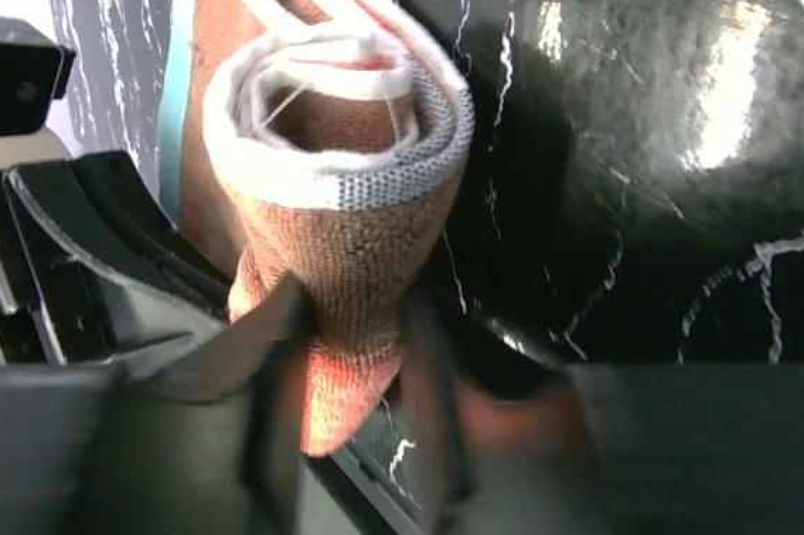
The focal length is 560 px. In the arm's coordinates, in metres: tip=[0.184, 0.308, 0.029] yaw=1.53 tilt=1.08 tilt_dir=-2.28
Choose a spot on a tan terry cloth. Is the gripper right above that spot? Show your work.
Tan terry cloth: pixel (330, 121)
Spot straight below the gripper: (409, 258)
Offset right in the picture ≈ 0.015 m (as if seen from straight overhead; perspective puts the point's pixel left of the landing spot)
Offset up in the picture ≈ 0.045 m
Picture right, in the arm's axes = (cos(yaw), sin(yaw)) = (cos(1.53), sin(1.53)) = (0.041, 0.999)
Picture up, in the arm's axes = (-sin(yaw), cos(yaw)) = (-0.999, 0.041)
Move = offset right × picture right + offset up × picture up = 0.015 × (0.041, 0.999) + 0.045 × (-0.999, 0.041) = (-0.044, 0.017) m
New position = tip + move = (0.184, 0.308) + (-0.044, 0.017) = (0.140, 0.325) m
Distance to move = √((-0.044)² + 0.017²) = 0.047 m
Lined up (within 0.02 m)? 0.047 ≥ 0.02, so no
